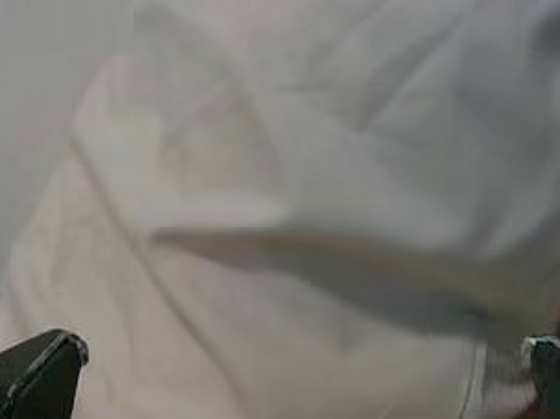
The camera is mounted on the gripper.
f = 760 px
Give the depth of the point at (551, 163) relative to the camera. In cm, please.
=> 22.8 cm
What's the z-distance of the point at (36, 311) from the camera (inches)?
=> 13.7 in
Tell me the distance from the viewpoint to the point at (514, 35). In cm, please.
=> 22.2 cm
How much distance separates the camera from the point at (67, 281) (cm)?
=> 33.9 cm
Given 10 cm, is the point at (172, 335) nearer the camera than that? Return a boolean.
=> false
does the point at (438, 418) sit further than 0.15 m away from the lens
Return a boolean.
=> true
